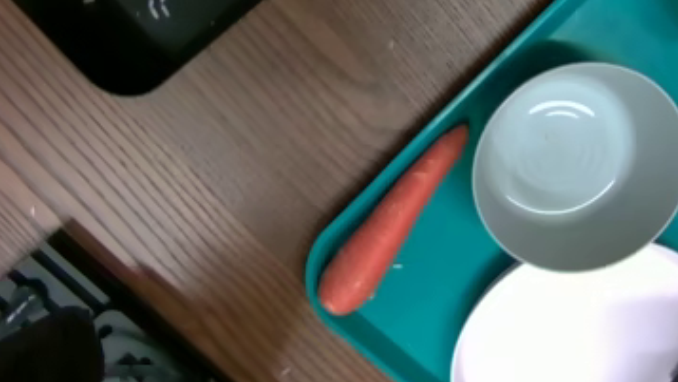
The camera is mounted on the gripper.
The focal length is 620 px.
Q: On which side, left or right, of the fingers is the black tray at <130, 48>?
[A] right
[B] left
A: B
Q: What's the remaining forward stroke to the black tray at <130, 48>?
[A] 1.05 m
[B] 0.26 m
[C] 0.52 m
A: B
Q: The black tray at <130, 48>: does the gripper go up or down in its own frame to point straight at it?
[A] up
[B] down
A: B
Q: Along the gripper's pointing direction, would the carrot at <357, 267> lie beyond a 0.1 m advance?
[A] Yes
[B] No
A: A
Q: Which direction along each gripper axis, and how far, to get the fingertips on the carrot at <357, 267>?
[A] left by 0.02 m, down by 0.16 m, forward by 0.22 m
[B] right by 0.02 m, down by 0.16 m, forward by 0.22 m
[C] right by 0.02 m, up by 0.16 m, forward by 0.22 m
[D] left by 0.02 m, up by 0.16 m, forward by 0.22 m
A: A
